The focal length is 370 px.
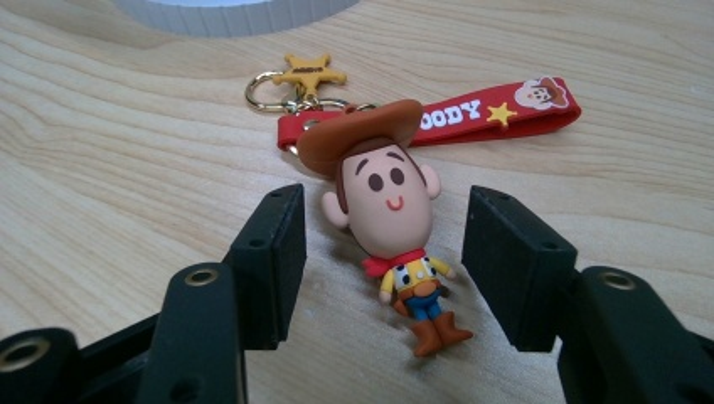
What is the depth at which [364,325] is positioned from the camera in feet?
0.34

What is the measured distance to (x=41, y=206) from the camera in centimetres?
12.8

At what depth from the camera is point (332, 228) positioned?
12.0 centimetres

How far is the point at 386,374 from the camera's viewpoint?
0.10 metres

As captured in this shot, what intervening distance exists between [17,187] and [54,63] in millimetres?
71

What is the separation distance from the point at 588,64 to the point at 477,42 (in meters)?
0.05

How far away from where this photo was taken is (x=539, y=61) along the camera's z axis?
0.16m

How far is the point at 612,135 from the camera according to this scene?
0.453 ft

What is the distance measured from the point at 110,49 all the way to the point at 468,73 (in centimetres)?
16.7

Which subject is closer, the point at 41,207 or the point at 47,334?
the point at 47,334

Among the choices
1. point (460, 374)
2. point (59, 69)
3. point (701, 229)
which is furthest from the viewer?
point (59, 69)

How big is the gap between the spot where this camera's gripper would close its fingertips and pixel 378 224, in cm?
1.5

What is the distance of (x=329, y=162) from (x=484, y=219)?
4.2cm

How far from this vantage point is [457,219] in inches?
4.76

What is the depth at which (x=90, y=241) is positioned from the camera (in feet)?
0.39

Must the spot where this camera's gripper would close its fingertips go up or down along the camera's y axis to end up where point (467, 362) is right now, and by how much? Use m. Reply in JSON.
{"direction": "down", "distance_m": 0.037}

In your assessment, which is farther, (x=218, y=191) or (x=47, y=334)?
(x=218, y=191)

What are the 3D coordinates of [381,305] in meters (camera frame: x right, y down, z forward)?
(0.007, 0.030, 0.107)

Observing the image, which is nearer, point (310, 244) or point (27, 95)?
point (310, 244)

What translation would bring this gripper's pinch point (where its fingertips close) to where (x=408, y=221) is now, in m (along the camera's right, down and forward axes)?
(0.005, -0.001, -0.016)

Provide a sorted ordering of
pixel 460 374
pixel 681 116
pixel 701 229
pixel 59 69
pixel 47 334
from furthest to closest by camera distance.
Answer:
1. pixel 59 69
2. pixel 681 116
3. pixel 701 229
4. pixel 460 374
5. pixel 47 334

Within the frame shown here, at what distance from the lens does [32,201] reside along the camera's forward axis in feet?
0.42

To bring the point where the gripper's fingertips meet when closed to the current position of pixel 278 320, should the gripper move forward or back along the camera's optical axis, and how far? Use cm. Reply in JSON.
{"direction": "back", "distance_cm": 4.0}

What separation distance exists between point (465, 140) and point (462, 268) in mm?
51

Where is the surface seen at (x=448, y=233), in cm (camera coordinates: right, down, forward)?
(3.0, 1.0, 11.9)

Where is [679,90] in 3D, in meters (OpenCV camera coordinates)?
(0.133, -0.046, 0.150)

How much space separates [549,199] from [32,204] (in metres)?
0.18
